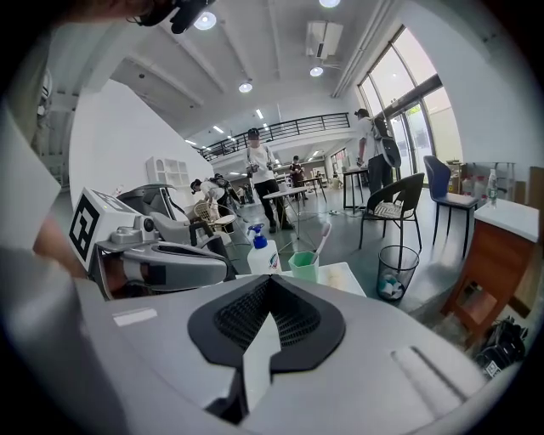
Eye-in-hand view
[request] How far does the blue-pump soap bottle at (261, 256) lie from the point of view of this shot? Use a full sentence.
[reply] The blue-pump soap bottle at (261, 256) lies at roughly 27 cm from the camera.
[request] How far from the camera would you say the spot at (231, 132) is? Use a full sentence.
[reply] The distance from the camera to the spot at (231, 132) is 598 cm.
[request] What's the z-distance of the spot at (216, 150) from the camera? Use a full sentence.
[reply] The scene depth at the spot at (216, 150) is 608 cm.
